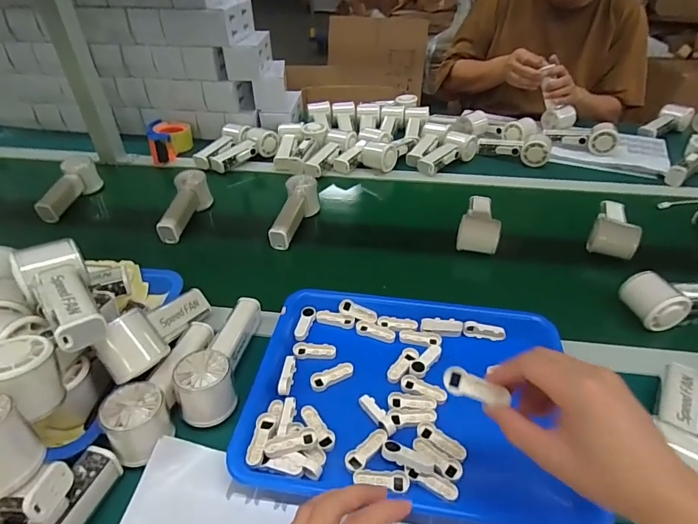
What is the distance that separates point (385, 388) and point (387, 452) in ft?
0.245

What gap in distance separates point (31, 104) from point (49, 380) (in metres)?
0.969

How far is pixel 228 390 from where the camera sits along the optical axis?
433 millimetres

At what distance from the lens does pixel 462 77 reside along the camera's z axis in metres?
1.196

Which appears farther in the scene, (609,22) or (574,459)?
(609,22)

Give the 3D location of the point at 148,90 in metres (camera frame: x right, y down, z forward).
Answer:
(-0.462, -0.396, 0.953)

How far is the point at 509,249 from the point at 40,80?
1.110m

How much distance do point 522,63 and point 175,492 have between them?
3.552ft

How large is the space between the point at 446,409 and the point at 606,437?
19.7 centimetres

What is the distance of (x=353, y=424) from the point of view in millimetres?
425

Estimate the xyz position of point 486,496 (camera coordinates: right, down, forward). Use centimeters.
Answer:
(12.4, 21.1, 37.3)

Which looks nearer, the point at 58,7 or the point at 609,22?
the point at 58,7

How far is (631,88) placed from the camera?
1104 mm

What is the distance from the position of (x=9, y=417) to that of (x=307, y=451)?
0.239 meters

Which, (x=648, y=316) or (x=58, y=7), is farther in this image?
(x=58, y=7)

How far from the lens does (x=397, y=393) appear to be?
44.7 cm

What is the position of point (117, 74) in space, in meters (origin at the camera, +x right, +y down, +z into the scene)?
(-0.523, -0.424, 0.933)

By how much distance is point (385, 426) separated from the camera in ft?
1.342

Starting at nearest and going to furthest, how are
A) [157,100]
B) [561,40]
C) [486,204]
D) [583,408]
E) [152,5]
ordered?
[583,408], [486,204], [152,5], [157,100], [561,40]

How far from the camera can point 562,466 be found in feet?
0.856

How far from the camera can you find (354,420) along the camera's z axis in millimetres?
428

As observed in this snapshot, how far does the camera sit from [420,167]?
86.8cm

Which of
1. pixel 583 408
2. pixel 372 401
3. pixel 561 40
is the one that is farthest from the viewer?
pixel 561 40
